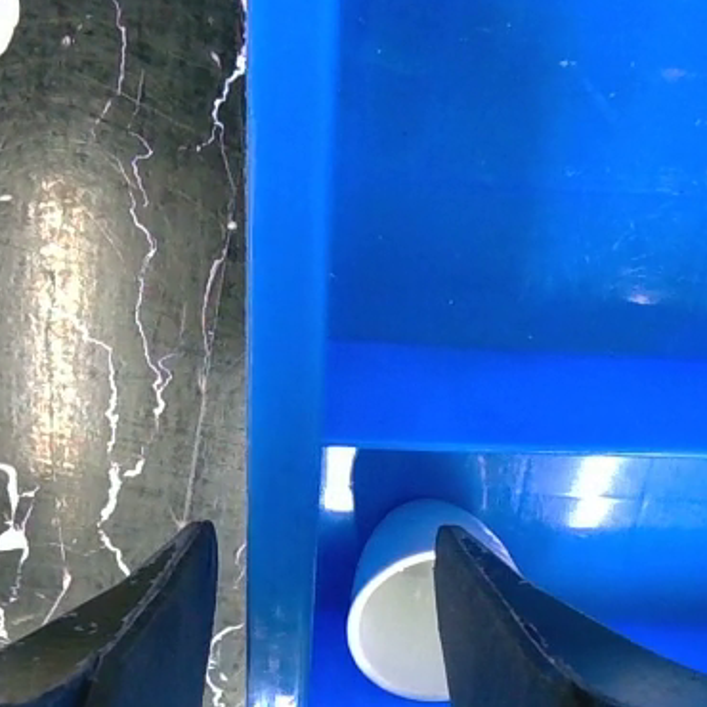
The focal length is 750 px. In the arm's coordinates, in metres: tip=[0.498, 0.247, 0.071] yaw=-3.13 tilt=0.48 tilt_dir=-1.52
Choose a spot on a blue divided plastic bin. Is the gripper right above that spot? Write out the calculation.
Blue divided plastic bin: pixel (595, 235)
Going straight down, the gripper lands at: (323, 533)
Error right in the image ≈ 0.064 m
Error up in the image ≈ 0.051 m
Image right, in the arm's axes = (cos(yaw), sin(yaw)) = (cos(-3.13), sin(-3.13)) = (-1.000, -0.012)
Image up, in the arm's axes = (-sin(yaw), cos(yaw)) = (0.012, -1.000)
Move = error right × image right + error up × image up = 0.064 × (-1.000, -0.012) + 0.051 × (0.012, -1.000) = (-0.063, -0.052) m
Target = tip + move = (0.498, 0.247) + (-0.063, -0.052) = (0.435, 0.195) m
Length of the move = √((-0.063)² + (-0.052)²) = 0.082 m
Lined up (within 0.02 m)? 0.082 ≥ 0.02, so no
